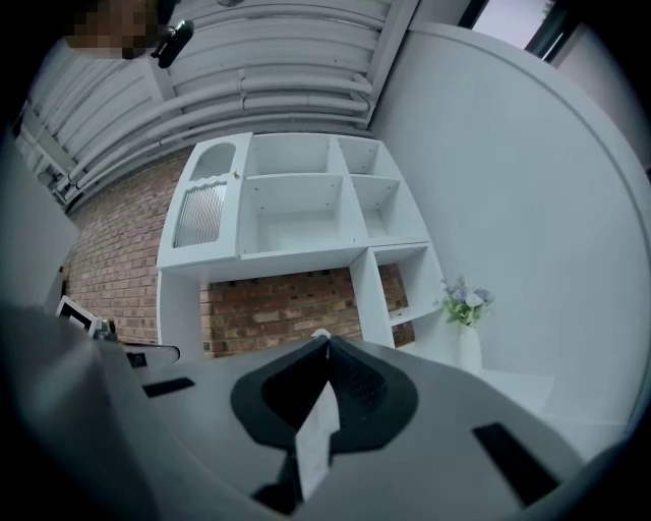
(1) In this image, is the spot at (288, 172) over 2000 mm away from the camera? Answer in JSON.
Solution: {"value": false}
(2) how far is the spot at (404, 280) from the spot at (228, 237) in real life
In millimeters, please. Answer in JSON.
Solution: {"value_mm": 761}
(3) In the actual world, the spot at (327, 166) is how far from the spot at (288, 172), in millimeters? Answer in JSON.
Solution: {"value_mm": 239}
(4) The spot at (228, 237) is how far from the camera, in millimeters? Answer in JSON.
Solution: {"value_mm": 406}
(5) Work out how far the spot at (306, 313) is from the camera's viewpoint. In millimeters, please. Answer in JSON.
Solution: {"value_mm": 693}
